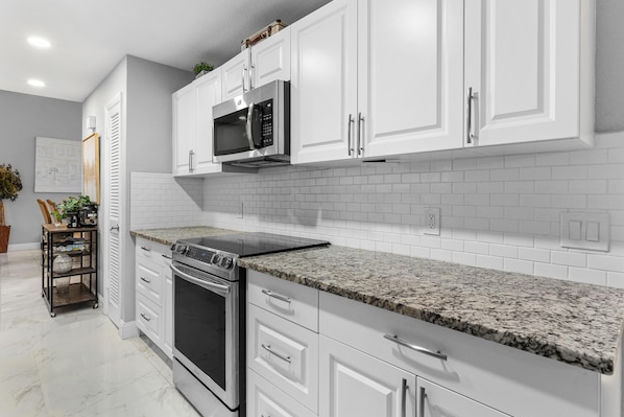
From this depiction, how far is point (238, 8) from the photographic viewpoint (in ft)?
7.20

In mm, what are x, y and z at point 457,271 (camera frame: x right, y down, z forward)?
(598, 257, 1419)

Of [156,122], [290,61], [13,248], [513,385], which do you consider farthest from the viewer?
[13,248]

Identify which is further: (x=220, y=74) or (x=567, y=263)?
(x=220, y=74)

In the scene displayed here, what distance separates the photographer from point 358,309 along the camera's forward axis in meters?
1.14

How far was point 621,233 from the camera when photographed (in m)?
1.15

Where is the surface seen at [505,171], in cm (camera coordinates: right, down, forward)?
(79, -15, 141)

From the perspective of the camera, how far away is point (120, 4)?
7.12ft

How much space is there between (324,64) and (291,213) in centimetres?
107

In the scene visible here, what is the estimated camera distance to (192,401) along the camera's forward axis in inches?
78.0

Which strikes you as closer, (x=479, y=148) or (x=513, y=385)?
(x=513, y=385)

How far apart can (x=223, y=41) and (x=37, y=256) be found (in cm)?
568

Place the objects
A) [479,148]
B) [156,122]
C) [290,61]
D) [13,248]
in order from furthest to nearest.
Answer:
[13,248], [156,122], [290,61], [479,148]

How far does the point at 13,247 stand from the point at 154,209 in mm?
5214

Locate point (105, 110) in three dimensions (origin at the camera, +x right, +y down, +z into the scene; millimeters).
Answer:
(-2073, -986, 3382)

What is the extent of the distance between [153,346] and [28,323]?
138 centimetres

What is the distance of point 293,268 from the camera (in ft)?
4.69

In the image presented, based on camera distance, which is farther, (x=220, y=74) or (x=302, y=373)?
(x=220, y=74)

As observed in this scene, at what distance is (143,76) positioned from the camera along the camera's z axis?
2982 mm

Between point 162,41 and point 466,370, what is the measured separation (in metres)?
2.93

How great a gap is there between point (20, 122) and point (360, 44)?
23.9ft

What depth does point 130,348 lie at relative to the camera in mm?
2729

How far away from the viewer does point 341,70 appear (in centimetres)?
164
